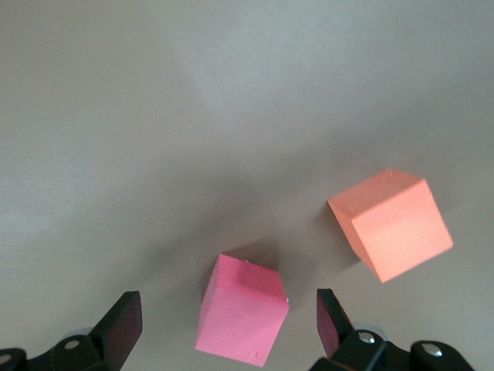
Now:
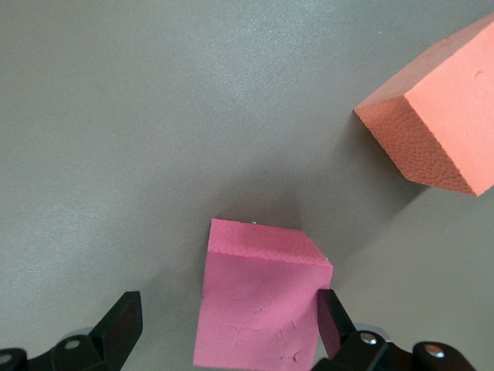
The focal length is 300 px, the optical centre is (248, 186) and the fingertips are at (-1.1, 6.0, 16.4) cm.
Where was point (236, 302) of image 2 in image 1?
[228, 317]
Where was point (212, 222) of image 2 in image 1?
[219, 256]
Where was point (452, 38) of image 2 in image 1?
[394, 175]
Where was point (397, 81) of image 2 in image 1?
[355, 196]
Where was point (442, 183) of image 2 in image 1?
[368, 266]
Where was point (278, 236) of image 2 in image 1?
[260, 276]
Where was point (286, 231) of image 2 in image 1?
[267, 271]
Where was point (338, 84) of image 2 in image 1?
[321, 182]
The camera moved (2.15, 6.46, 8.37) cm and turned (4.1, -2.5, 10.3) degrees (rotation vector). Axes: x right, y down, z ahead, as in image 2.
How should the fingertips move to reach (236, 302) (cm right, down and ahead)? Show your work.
In image 1: (228, 317)
Lens distortion: small
Corrected for the turn = (228, 317) rotated by (-4.1, 2.5, -10.3) degrees = (267, 344)
Disparity in y = 344 - 302 = 42 px
Pixels from centre = 344 - 186 = 158 px
Depth = (focal length * move down - pixels from centre * move ahead) / disparity = (300 * 6.46 - 158 * 8.37) / 42 = (1938 - 1322.46) / 42 = 615.54 / 42 = 14.7 cm
Right of the camera = (x - centre x) * depth / focal length = (236 - 248) * 14.7 / 300 = -0.6 cm
Down from the camera = (y - centre y) * depth / focal length = (302 - 186) * 14.7 / 300 = 5.7 cm
From the fingertips = (right, down, depth) - fingertips = (-0.6, 5.7, 14.7) - (-1.1, 6.0, 16.4) = (0.5, -0.3, -1.7) cm
Would the fingertips close on that exact spot? yes
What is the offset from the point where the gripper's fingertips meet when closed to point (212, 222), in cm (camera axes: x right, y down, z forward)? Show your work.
In image 1: (219, 256)
Lens distortion: small
Corrected for the turn = (219, 256) rotated by (-4.1, 2.5, -10.3) degrees = (247, 282)
Disparity in y = 282 - 222 = 60 px
Pixels from centre = 282 - 186 = 96 px
Depth = (focal length * move down - pixels from centre * move ahead) / disparity = (300 * 6.46 - 96 * 8.37) / 60 = (1938 - 803.52) / 60 = 1134.48 / 60 = 18.9 cm
Right of the camera = (x - centre x) * depth / focal length = (212 - 248) * 18.9 / 300 = -2.3 cm
Down from the camera = (y - centre y) * depth / focal length = (222 - 186) * 18.9 / 300 = 2.3 cm
From the fingertips = (right, down, depth) - fingertips = (-2.3, 2.3, 18.9) - (-1.1, 6.0, 16.4) = (-1.2, -3.7, 2.5) cm
Would the fingertips close on that exact spot? no
